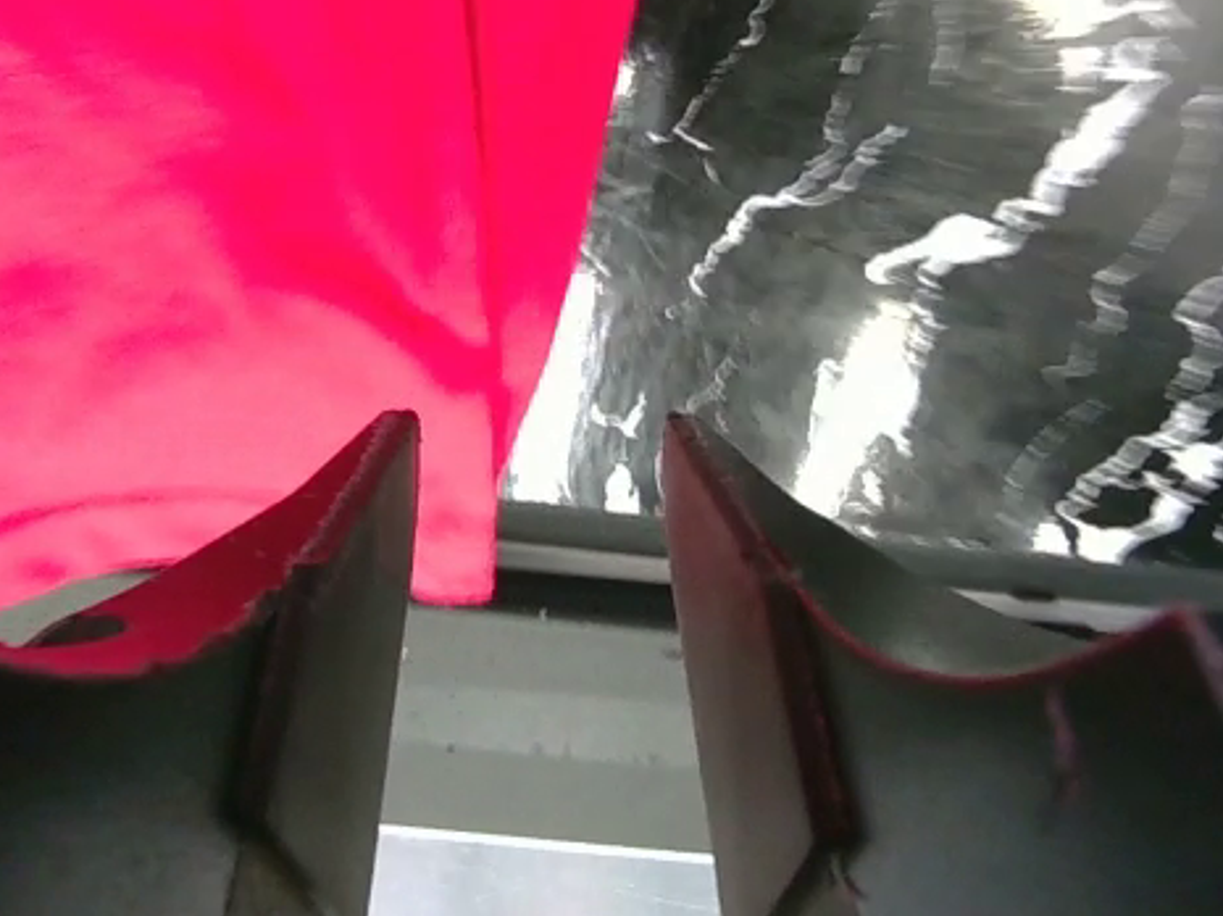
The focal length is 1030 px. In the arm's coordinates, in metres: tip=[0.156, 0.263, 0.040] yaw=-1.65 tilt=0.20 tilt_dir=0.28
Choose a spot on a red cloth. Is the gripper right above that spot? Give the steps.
Red cloth: pixel (161, 25)
Spot straight below the gripper: (552, 300)
Gap right in the picture ~ -0.054 m
Gap up in the picture ~ 0.049 m
Picture right, in the arm's axes = (cos(yaw), sin(yaw)) = (cos(-1.65), sin(-1.65)) = (-0.079, -0.997)
Picture up, in the arm's axes = (-sin(yaw), cos(yaw)) = (0.997, -0.079)
Move = gap right * picture right + gap up * picture up = -0.054 * (-0.079, -0.997) + 0.049 * (0.997, -0.079) = (0.053, 0.050) m
New position = tip + move = (0.156, 0.263) + (0.053, 0.050) = (0.209, 0.313) m
Distance to move = sqrt(0.053**2 + 0.050**2) = 0.073 m
Lined up (within 0.02 m)? 0.073 >= 0.02, so no
